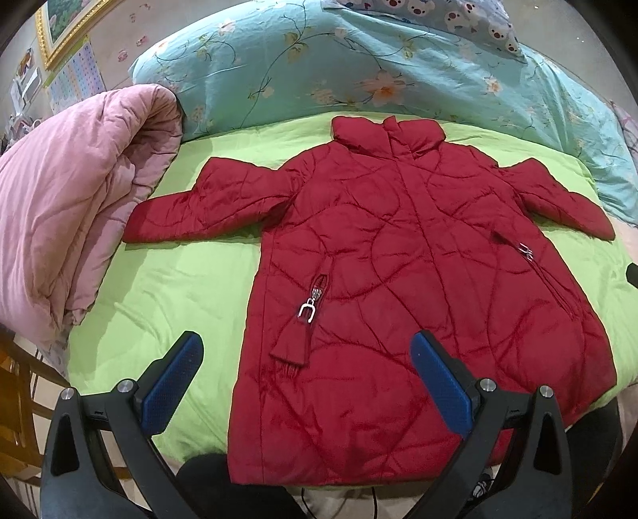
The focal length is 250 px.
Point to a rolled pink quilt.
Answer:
[67,208]

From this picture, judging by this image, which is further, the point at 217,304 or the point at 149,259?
the point at 149,259

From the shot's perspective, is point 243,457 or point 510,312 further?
point 510,312

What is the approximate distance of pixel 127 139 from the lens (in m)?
0.403

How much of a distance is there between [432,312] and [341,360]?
11.7 centimetres

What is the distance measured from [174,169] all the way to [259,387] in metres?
0.615

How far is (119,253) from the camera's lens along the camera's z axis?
0.437 meters

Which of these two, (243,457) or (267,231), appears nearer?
(243,457)

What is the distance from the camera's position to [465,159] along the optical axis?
40.1cm

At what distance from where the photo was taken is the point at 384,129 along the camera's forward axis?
475 mm

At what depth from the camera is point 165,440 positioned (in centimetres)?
22.1

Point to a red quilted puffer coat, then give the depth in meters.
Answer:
(398, 288), 0.281 meters

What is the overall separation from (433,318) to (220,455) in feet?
1.008

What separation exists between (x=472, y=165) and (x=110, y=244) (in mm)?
787

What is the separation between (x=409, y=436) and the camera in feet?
0.586

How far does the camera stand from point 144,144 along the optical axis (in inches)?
20.63

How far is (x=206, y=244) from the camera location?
0.408 meters

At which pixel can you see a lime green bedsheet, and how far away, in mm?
(167, 288), 364 mm

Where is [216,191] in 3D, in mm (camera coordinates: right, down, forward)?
(-156, -119, 393)

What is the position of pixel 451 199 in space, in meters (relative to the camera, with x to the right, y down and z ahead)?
(0.247, -0.105, 0.360)
